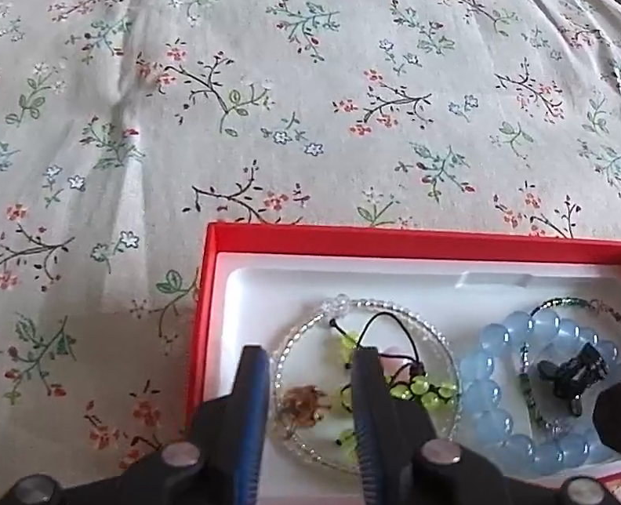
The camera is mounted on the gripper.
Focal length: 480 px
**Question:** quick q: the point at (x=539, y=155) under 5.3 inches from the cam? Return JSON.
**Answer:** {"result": false}

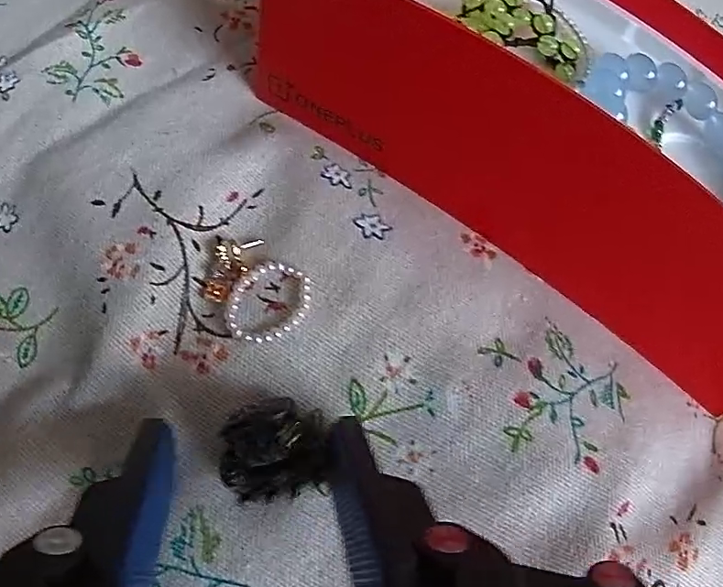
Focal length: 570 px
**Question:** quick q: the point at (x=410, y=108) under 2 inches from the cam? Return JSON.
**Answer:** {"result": false}

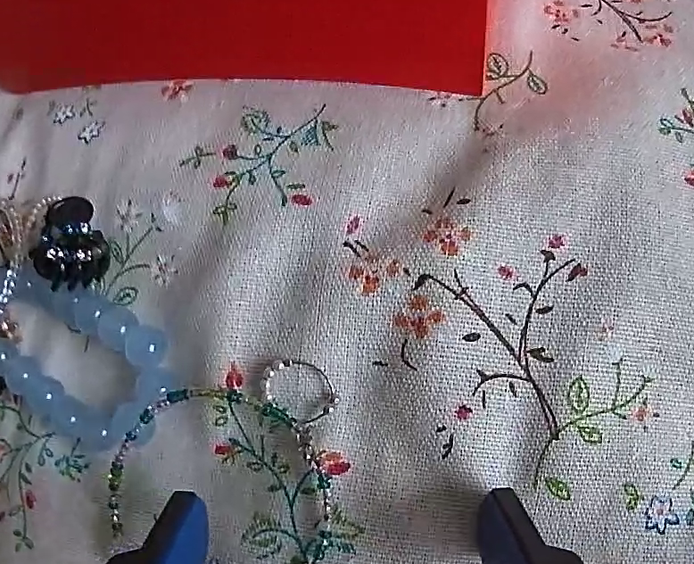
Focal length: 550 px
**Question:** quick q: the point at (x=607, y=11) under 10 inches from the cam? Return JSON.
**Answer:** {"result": true}

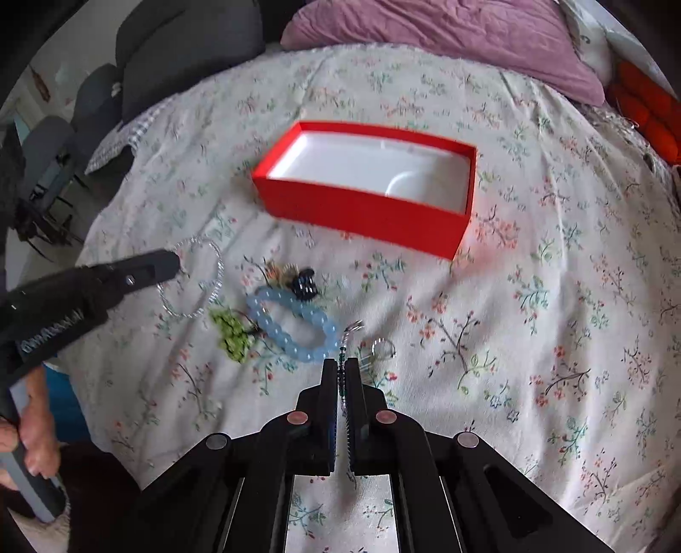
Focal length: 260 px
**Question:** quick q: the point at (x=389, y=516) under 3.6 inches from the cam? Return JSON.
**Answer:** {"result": false}

